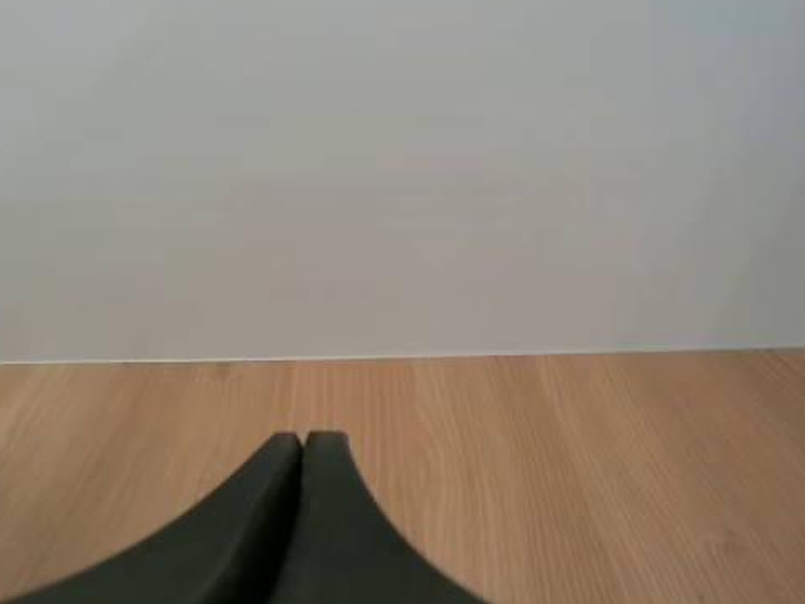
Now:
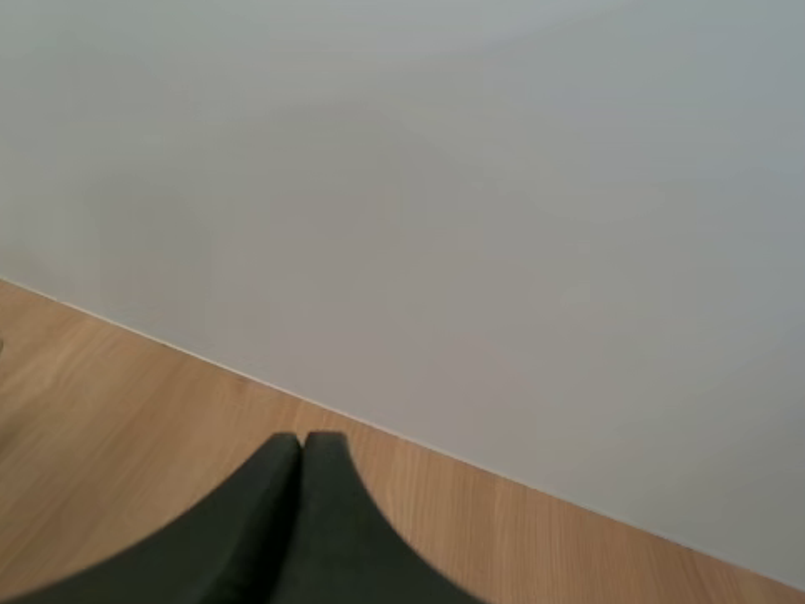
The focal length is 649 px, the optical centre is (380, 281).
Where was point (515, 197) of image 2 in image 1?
[417, 23]
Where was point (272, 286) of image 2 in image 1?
[208, 244]
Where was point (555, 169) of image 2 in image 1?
out of view
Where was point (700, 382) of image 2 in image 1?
[702, 151]
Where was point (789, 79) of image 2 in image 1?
out of view
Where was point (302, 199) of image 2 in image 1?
[196, 129]
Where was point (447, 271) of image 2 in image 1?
[382, 142]
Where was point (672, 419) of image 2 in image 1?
[690, 208]
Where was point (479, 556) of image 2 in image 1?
[545, 435]
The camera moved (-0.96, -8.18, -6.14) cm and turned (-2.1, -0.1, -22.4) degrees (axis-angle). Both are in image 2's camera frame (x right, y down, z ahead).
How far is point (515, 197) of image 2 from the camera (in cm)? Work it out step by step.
Match in image 1: (417, 23)
Lens distortion: small
With the camera's turn undone = (417, 23) rotated by (2.1, 0.1, 22.4) degrees = (520, 30)
Shift in y = 30 − 197 = -167 px
Pixels from centre = 30 − 281 = -251 px
Depth = (focal length × move down − pixels from centre × move ahead) ÷ shift = (649 × (-8.18) − (-251) × (-6.14)) ÷ (-167) = (-5308.82 − 1541.14) ÷ (-167) = -6849.96 ÷ (-167) = 41.0 cm
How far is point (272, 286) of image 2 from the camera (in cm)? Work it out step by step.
Match in image 1: (208, 244)
Lens distortion: small
With the camera's turn undone = (208, 244) rotated by (2.1, 0.1, 22.4) degrees = (240, 158)
Shift in y = 158 − 286 = -128 px
Pixels from centre = 158 − 281 = -123 px
Depth = (focal length × move down − pixels from centre × move ahead) ÷ shift = (649 × (-8.18) − (-123) × (-6.14)) ÷ (-128) = (-5308.82 − 755.22) ÷ (-128) = -6064.04 ÷ (-128) = 47.4 cm
